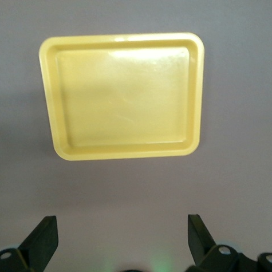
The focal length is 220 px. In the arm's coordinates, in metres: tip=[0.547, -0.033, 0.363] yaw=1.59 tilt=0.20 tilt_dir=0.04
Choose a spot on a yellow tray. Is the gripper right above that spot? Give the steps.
Yellow tray: at (122, 94)
Where the gripper would land: (130, 115)
Gap right in the image: about -0.017 m
Gap up in the image: about 0.046 m
Image right, in the arm's axes = (cos(yaw), sin(yaw)) = (cos(1.59), sin(1.59)) = (-0.019, 1.000)
Image up, in the arm's axes = (-sin(yaw), cos(yaw)) = (-1.000, -0.019)
Move = gap right * image right + gap up * image up = -0.017 * (-0.019, 1.000) + 0.046 * (-1.000, -0.019) = (-0.046, -0.018) m
Goal = tip + move = (0.547, -0.033) + (-0.046, -0.018) = (0.501, -0.051) m
Length of the move = sqrt((-0.046)^2 + (-0.018)^2) = 0.049 m
Lined up (within 0.02 m)? 0.049 >= 0.02, so no
